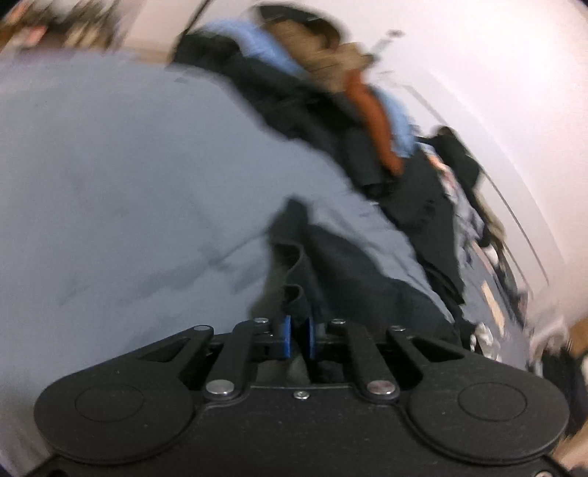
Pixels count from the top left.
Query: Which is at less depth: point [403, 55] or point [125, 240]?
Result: point [125, 240]
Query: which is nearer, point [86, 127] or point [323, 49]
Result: point [86, 127]
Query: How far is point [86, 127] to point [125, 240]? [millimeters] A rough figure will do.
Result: about 108 millimeters
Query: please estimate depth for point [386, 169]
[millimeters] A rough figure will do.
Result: about 447 millimeters
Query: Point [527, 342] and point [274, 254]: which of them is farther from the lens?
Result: point [527, 342]
